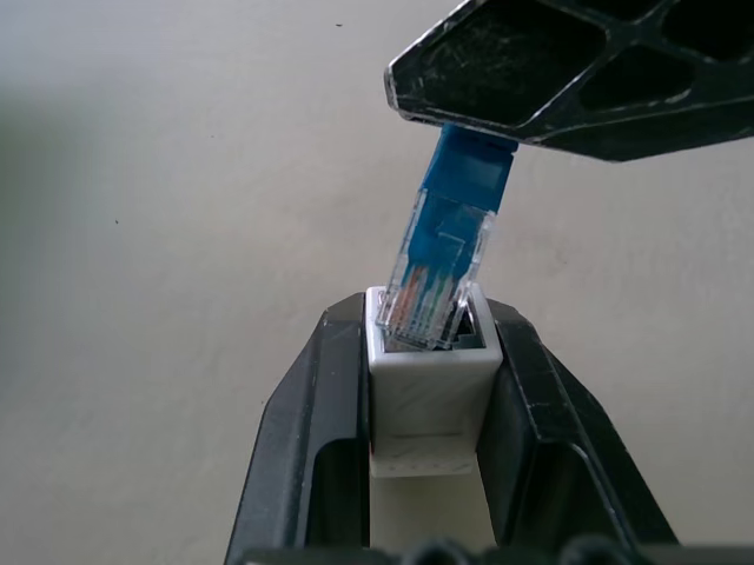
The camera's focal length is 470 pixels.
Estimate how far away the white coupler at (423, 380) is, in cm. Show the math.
True size ≈ 1.9 cm
Edges: (371, 382), (493, 379)
Apparent size = √((493 − 371)² + (382 − 379)²) = 122 px
Depth = focal length × true size ÷ apparent size = 470 × 1.9 ÷ 122 = 7.3 cm
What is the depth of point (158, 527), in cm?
8.3
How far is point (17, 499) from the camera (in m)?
0.08
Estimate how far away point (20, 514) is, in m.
0.08
